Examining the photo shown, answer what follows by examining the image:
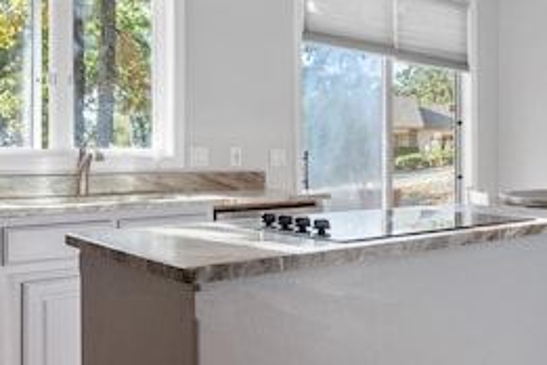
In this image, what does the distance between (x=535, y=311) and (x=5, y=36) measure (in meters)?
2.54

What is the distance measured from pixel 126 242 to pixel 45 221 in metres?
1.27

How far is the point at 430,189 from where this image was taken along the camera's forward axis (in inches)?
191

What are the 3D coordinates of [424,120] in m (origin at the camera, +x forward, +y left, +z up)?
(4.80, -1.15, 0.47)

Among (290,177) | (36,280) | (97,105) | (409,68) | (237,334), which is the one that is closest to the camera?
(237,334)

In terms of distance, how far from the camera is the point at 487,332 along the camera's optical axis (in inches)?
65.3

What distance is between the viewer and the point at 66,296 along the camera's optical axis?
261 centimetres

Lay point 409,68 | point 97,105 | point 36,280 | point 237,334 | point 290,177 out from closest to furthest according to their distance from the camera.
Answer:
point 237,334 → point 36,280 → point 97,105 → point 290,177 → point 409,68

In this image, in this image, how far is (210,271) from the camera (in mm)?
1121

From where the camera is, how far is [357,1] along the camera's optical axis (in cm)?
427

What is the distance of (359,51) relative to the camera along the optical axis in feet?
14.1

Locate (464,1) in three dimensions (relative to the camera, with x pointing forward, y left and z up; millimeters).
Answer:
(4916, -1490, 1409)

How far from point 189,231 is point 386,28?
10.7 ft

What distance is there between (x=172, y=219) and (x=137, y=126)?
782 mm

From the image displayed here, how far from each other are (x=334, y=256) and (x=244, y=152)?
247cm

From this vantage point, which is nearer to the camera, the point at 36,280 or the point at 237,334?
the point at 237,334

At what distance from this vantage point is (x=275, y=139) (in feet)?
12.6

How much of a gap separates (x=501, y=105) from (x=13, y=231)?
3.95 meters

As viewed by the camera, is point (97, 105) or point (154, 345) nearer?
point (154, 345)

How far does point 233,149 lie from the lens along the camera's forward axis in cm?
367

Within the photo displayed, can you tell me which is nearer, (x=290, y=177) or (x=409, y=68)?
(x=290, y=177)

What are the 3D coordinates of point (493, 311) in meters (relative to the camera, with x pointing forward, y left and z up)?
(1.67, -0.58, -0.34)

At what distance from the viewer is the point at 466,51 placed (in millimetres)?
4967
